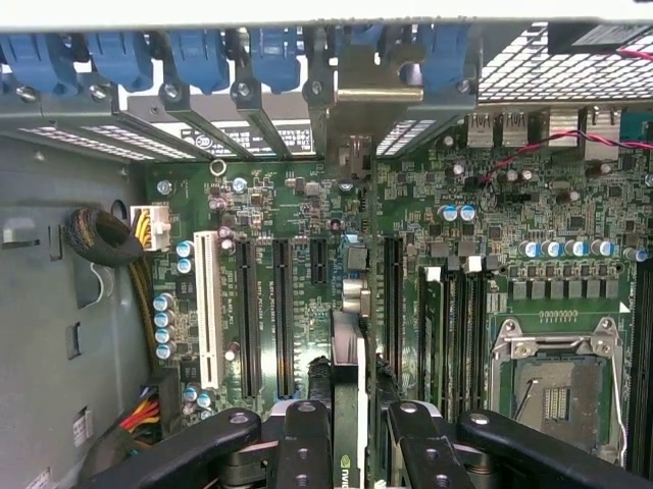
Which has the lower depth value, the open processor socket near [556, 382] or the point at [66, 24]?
It looks like the point at [66, 24] is nearer.
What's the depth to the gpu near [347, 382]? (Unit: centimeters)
Looks like 13.6 centimeters.
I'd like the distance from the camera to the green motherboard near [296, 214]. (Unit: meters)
It's 0.223 meters away.
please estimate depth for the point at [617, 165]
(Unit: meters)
That's 0.220 meters.
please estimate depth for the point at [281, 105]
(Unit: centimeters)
The camera is 11.7 centimeters from the point at [281, 105].
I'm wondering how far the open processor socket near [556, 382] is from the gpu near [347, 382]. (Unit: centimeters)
~16.0 centimeters
